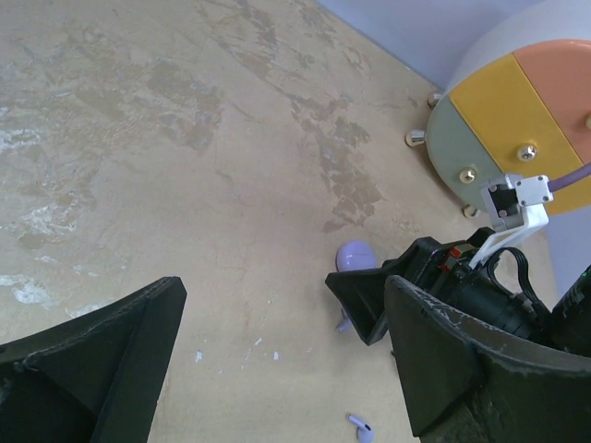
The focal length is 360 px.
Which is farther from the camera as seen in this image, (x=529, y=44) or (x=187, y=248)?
(x=529, y=44)

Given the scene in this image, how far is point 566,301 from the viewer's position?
0.718 ft

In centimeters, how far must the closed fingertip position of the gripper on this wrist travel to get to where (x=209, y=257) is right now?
17.9

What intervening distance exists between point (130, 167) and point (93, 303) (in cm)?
11.1

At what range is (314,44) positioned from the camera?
0.476m

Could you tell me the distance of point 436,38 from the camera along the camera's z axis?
0.576m

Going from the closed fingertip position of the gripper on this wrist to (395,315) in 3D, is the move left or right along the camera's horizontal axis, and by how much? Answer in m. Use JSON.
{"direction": "right", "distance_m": 0.042}

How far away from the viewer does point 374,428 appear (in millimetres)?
362

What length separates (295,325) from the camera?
1.124 feet

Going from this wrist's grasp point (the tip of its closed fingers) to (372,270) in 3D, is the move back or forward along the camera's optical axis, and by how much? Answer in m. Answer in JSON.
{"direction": "forward", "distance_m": 0.151}

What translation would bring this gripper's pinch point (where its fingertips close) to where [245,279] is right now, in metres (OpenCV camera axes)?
(-0.042, 0.025, 0.178)

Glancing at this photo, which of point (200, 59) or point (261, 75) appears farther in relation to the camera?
point (261, 75)

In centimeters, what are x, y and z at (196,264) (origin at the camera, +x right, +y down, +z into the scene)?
(-8.8, 3.4, 30.4)

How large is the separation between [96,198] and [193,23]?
219 mm

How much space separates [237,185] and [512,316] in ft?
0.836

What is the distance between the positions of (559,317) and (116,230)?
0.314 metres

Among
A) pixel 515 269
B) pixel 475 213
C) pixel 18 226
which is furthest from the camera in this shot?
pixel 515 269

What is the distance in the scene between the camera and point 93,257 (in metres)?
0.262

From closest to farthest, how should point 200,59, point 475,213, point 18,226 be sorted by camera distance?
point 18,226 → point 200,59 → point 475,213

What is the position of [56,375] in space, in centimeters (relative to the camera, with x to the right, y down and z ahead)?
(-4.8, 3.0, 7.0)

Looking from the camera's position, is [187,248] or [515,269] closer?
[187,248]

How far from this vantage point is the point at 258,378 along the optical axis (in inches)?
12.10

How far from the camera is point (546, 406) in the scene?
0.170 ft

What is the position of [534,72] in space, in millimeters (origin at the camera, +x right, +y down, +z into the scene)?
(252, -164, 382)

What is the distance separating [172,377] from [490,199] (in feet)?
0.897

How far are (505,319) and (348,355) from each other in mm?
163

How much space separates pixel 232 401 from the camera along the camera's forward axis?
290 mm
